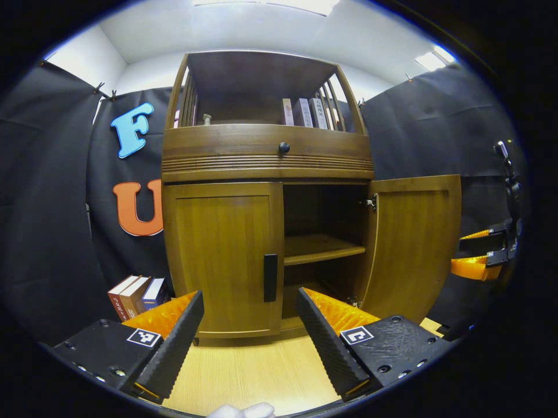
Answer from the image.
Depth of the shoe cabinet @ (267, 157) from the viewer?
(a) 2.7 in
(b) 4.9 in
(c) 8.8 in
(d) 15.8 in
d
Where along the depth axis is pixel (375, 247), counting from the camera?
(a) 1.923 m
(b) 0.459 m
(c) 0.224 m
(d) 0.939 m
b
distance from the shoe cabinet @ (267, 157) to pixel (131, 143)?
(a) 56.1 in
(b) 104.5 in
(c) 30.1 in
c
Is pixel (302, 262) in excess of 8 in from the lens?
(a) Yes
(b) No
a
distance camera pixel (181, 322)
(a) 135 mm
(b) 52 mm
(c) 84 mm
c
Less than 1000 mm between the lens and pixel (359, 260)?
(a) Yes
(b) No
a
